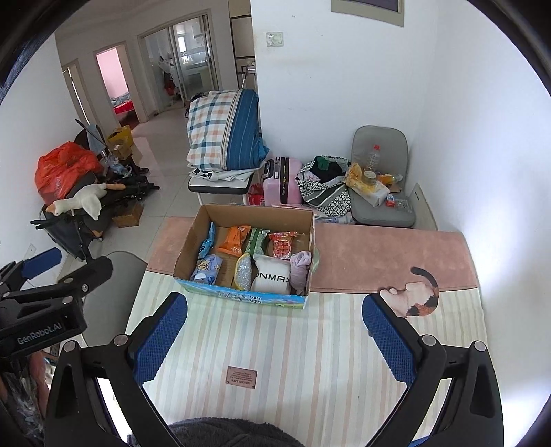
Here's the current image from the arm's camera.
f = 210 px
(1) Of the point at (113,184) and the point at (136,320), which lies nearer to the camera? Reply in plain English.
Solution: The point at (136,320) is nearer the lens.
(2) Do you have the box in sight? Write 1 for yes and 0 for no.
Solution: 1
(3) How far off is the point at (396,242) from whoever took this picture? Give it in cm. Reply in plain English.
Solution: 65.1 cm or so.
